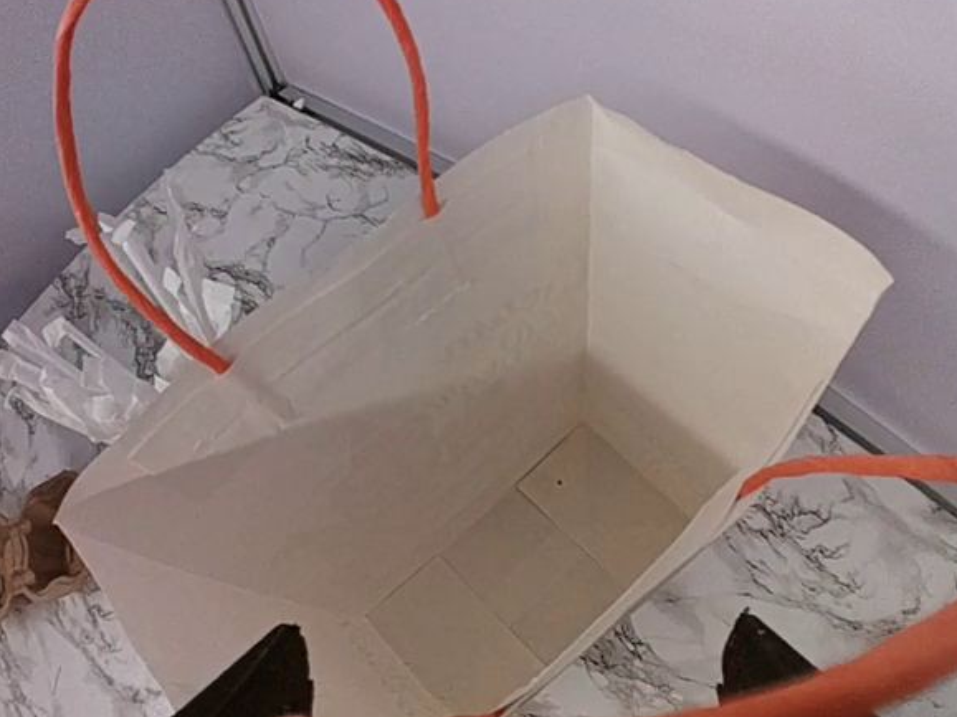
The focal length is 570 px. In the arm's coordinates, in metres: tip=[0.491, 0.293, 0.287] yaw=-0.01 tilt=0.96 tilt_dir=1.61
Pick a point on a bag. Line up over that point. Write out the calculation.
Bag: pixel (478, 432)
Where the gripper would land: (545, 659)
Offset right in the image ≈ -0.028 m
Offset up in the image ≈ 0.114 m
Image right, in the arm's axes = (cos(yaw), sin(yaw)) = (cos(-0.01), sin(-0.01)) = (1.000, -0.010)
Image up, in the arm's axes = (-sin(yaw), cos(yaw)) = (0.010, 1.000)
Move = offset right × image right + offset up × image up = -0.028 × (1.000, -0.010) + 0.114 × (0.010, 1.000) = (-0.027, 0.114) m
New position = tip + move = (0.491, 0.293) + (-0.027, 0.114) = (0.464, 0.407) m
Distance to move = √((-0.027)² + 0.114²) = 0.117 m
Lined up already (within 0.02 m)? 0.117 ≥ 0.02, so no
